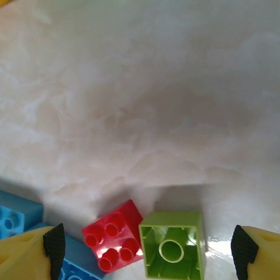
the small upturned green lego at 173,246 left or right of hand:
Right.
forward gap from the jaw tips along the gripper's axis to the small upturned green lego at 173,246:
30 mm.
